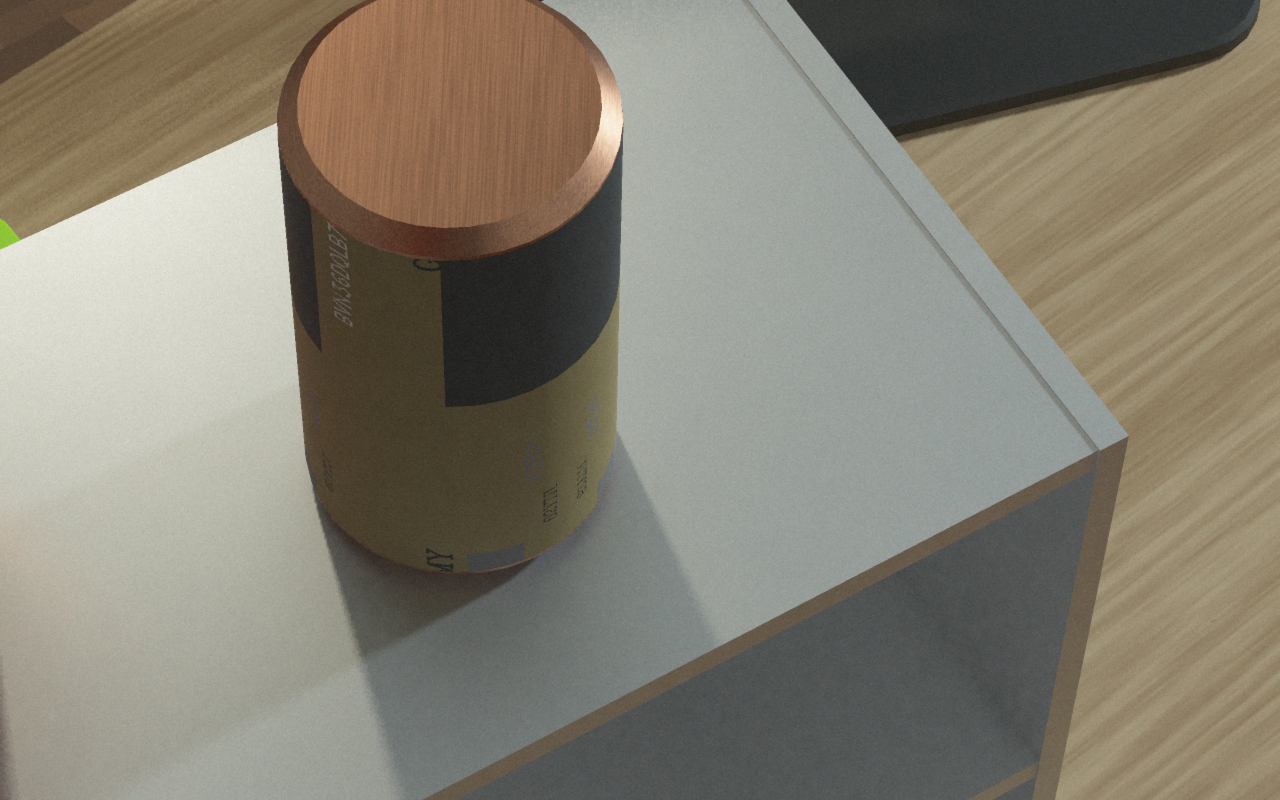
What's the camera depth reading for the can located at (454, 275)? Tell me briefly. Answer: Approximately 82 cm.
What's the camera depth reading for pixel (780, 290)? Tell me briefly. Answer: Approximately 95 cm.
What's the camera depth reading for pixel (1116, 401)? Tell me briefly. Answer: Approximately 128 cm.
What's the camera depth reading for pixel (1062, 332)? Tell me briefly. Answer: Approximately 129 cm.
